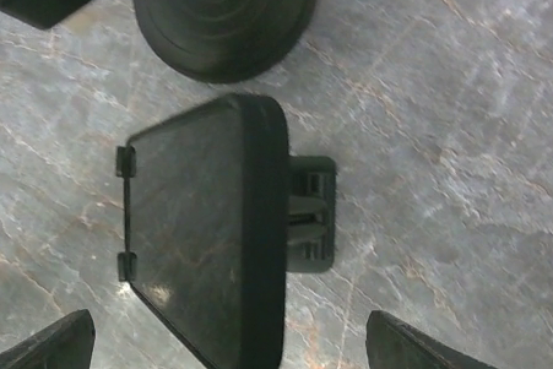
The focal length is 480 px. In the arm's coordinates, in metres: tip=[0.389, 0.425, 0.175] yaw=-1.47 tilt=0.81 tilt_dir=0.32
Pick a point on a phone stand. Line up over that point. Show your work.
Phone stand: at (314, 215)
Going straight down, the gripper lands at: (229, 321)
Error right in the image ≈ 0.019 m
Error up in the image ≈ 0.032 m
Image right, in the arm's axes = (cos(yaw), sin(yaw)) = (cos(-1.47), sin(-1.47)) = (0.101, -0.995)
Image up, in the arm's axes = (-sin(yaw), cos(yaw)) = (0.995, 0.101)
Move = error right × image right + error up × image up = 0.019 × (0.101, -0.995) + 0.032 × (0.995, 0.101) = (0.034, -0.016) m
New position = tip + move = (0.389, 0.425) + (0.034, -0.016) = (0.423, 0.409) m
Length of the move = √(0.034² + (-0.016)²) = 0.038 m
Lined up already (within 0.02 m)? 0.038 ≥ 0.02, so no
